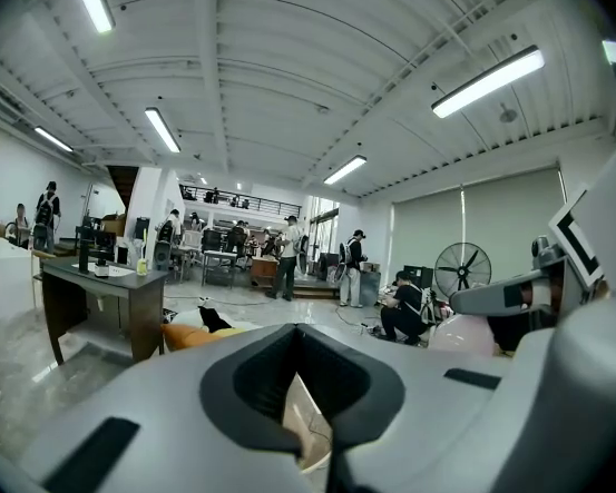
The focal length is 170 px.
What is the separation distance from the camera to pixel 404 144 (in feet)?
7.247

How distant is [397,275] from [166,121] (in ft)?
14.097

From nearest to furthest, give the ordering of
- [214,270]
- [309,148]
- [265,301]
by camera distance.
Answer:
1. [309,148]
2. [265,301]
3. [214,270]

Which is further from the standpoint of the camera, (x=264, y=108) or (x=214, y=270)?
(x=214, y=270)

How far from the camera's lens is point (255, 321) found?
2.159 metres

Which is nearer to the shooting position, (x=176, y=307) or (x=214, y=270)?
(x=176, y=307)

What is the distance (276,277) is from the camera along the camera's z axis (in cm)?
333.7

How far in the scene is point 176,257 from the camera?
3198 mm

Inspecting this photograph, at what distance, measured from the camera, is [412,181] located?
3216mm

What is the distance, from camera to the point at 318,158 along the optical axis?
9.982ft

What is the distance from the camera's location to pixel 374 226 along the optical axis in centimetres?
431.4

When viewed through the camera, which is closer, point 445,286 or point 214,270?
point 445,286

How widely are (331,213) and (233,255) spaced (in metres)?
3.239

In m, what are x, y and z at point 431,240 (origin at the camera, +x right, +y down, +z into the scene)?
(2.563, -0.101, 3.105)

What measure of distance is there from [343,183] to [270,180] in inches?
72.50

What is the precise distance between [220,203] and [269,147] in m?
2.980

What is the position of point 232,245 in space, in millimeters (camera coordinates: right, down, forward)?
(-1889, -22, 3944)

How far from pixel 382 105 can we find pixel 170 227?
3.826 meters

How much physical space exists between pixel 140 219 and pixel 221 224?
7.695 feet

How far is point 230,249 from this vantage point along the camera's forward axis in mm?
3926

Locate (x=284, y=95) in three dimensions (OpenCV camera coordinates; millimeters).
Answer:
(-245, -1818, 1579)

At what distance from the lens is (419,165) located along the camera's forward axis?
105.49 inches

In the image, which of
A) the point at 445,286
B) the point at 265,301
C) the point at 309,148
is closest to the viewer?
the point at 445,286
